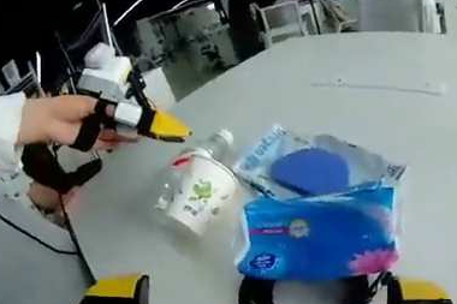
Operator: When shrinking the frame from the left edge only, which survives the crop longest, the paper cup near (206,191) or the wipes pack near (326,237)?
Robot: The wipes pack
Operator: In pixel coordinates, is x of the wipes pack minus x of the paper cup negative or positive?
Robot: Positive
